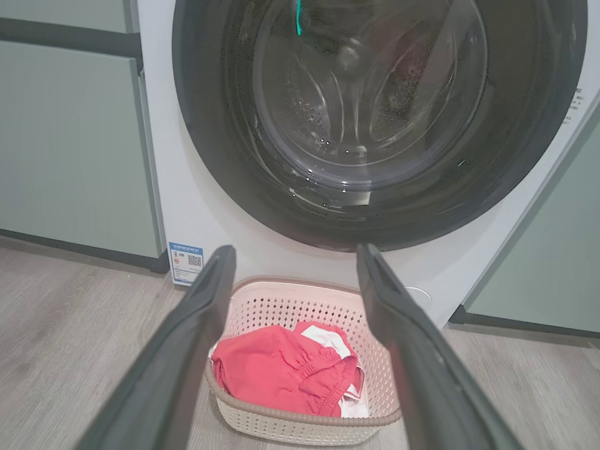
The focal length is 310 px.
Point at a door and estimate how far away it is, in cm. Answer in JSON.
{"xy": [531, 125], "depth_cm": 38.2}
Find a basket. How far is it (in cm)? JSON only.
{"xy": [305, 425], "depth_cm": 41.1}
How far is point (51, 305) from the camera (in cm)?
62.5
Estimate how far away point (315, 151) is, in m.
0.496
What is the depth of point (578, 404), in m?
0.619
